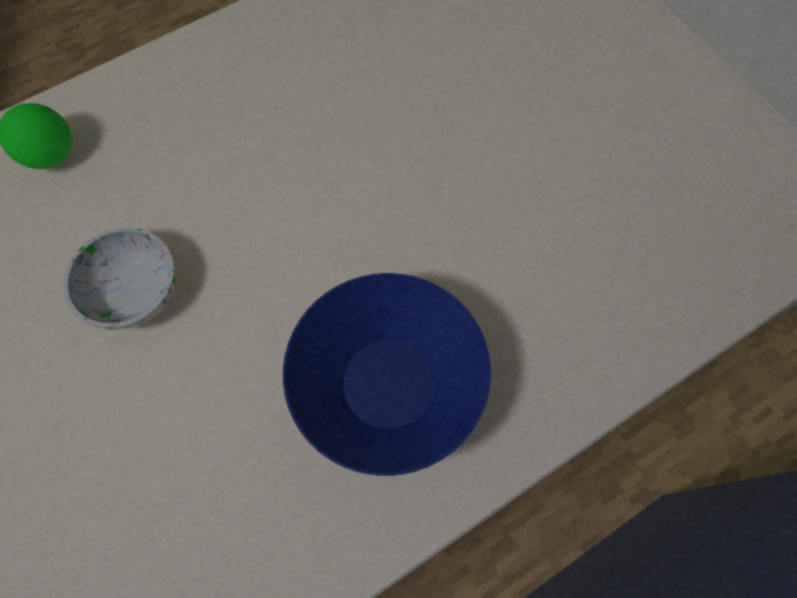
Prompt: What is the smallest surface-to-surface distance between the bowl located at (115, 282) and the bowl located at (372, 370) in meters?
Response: Approx. 0.114 meters.

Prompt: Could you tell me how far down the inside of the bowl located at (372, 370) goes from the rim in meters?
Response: Approx. 0.045 meters.

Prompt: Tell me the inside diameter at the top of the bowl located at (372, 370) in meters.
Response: Approx. 0.145 meters.

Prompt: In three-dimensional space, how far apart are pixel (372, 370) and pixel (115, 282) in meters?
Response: Approx. 0.232 meters.

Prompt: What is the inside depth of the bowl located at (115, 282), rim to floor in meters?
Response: Approx. 0.027 meters.

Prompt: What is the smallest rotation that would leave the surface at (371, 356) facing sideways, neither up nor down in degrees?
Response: Approx. 90 deg.

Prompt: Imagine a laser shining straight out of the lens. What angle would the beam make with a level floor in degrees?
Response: Approx. 69 deg.

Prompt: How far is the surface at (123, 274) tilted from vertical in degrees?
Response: Approx. 89 deg.

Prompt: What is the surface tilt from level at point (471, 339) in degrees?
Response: Approx. 52 deg.

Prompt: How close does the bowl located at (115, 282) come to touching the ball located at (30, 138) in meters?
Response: Approx. 0.096 meters.

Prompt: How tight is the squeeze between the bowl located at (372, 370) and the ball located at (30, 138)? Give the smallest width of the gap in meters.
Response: Approx. 0.279 meters.

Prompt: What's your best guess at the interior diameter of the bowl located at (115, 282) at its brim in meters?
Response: Approx. 0.080 meters.

